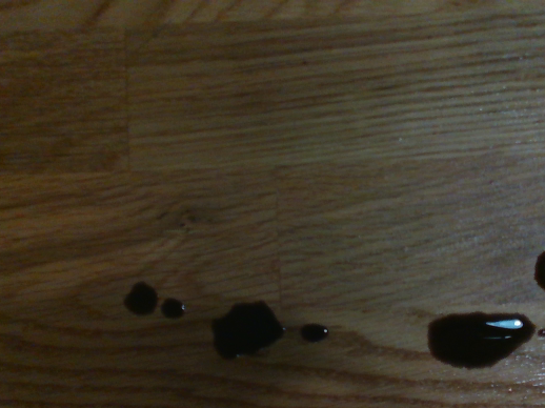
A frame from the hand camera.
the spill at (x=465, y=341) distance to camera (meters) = 0.20
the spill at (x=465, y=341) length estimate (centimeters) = 3
